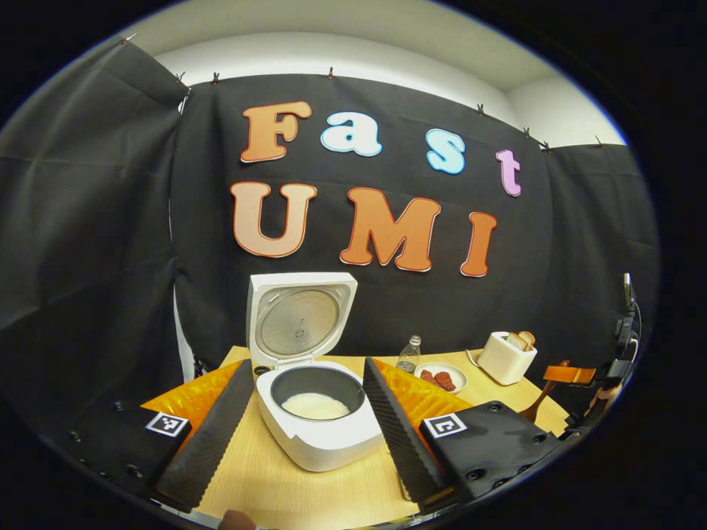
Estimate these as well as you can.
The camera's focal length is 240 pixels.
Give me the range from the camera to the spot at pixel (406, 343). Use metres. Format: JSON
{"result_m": 0.980}

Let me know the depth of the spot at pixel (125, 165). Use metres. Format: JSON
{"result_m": 0.420}

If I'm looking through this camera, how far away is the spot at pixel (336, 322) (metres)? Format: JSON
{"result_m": 0.542}

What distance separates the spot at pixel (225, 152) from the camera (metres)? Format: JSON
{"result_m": 0.737}

